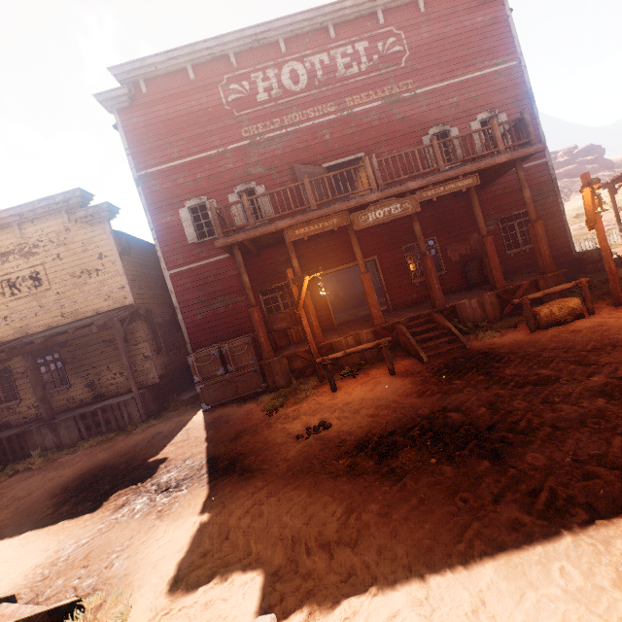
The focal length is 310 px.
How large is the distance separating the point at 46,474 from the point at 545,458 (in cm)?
1103

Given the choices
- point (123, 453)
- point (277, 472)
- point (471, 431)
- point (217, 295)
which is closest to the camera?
point (471, 431)

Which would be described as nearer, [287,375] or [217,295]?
[287,375]

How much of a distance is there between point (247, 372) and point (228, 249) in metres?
3.95

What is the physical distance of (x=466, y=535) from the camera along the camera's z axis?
272 centimetres

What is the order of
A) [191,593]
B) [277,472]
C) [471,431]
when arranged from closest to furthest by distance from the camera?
[191,593], [471,431], [277,472]

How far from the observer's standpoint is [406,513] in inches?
125

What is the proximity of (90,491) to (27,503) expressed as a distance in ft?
5.47

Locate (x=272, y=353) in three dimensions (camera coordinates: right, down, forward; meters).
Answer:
(-1.19, 1.31, 9.66)

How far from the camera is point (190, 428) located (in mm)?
8438

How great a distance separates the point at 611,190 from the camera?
16125 millimetres

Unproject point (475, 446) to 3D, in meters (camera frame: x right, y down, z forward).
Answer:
(2.08, 1.71, 3.93)

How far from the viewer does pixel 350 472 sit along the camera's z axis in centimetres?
419

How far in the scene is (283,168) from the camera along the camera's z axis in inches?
483

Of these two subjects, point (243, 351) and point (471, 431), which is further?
point (243, 351)

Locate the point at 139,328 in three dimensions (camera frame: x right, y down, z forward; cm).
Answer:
(-672, 70, 1219)

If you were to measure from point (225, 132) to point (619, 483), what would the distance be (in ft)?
46.2

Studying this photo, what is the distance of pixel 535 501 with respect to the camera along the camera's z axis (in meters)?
2.87

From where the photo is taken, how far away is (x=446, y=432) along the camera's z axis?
14.6 feet

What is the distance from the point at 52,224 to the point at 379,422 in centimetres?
1402

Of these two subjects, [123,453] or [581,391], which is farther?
[123,453]

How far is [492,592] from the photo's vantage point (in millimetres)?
2227

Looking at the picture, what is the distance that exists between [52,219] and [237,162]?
7445 mm
